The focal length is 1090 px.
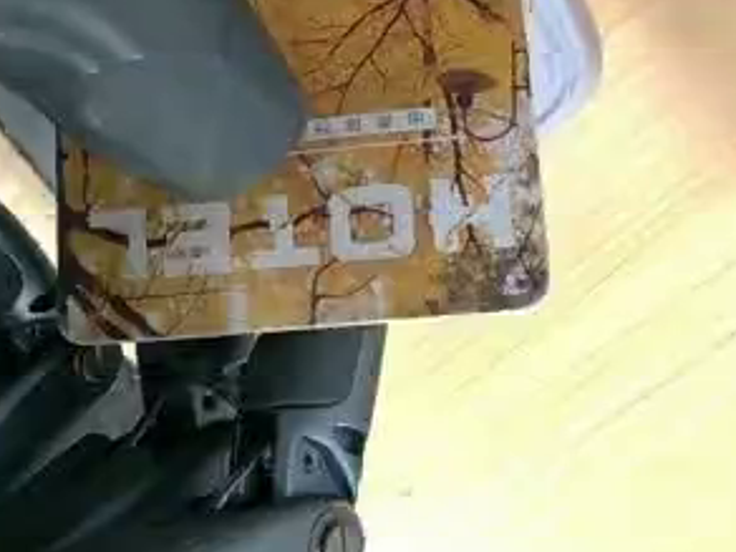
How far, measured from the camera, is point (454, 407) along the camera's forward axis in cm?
26.7

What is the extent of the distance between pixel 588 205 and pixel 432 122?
13.4 cm

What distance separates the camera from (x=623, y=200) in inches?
9.77

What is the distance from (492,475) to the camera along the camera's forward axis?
28.4 centimetres

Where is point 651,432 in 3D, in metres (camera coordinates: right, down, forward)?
(0.073, 0.041, 0.292)

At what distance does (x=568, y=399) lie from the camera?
0.277m

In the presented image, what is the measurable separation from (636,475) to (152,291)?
8.32 inches

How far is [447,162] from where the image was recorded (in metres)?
0.118

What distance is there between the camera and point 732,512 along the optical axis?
0.323 meters

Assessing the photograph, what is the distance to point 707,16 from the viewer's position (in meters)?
0.230

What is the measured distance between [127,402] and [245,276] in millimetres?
31

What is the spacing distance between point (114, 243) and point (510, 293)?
44 millimetres

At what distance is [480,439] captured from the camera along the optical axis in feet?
0.904

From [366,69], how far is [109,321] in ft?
0.130

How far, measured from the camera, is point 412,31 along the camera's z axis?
0.118 metres

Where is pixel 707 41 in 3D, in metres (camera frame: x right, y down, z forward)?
(0.069, -0.048, 0.233)

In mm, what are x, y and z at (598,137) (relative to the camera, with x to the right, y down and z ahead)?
(48, -29, 237)

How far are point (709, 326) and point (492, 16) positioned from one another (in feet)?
0.589
